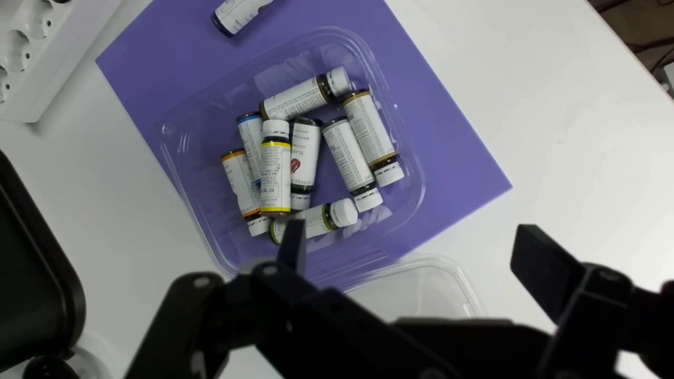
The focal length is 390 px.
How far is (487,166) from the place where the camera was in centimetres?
31.1

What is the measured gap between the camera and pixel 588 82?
0.288m

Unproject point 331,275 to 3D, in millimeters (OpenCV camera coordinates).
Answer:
(-7, 77, 354)

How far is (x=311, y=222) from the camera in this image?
1.049ft

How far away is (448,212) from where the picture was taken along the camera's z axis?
1.057 feet

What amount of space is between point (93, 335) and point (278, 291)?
44.3cm

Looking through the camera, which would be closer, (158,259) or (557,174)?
(557,174)

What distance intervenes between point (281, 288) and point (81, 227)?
0.414m

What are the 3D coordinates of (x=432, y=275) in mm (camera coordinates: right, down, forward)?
(80, 72, 332)

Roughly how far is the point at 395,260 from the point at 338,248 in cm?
5.2

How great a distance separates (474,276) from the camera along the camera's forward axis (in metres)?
0.324

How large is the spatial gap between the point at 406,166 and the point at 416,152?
0.54 inches

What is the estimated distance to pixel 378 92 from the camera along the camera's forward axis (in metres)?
0.325

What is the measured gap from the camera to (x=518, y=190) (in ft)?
1.009

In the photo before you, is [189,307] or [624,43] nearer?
[189,307]

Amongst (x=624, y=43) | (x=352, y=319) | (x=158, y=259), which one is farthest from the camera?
(x=158, y=259)

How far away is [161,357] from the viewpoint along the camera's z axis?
0.267 feet
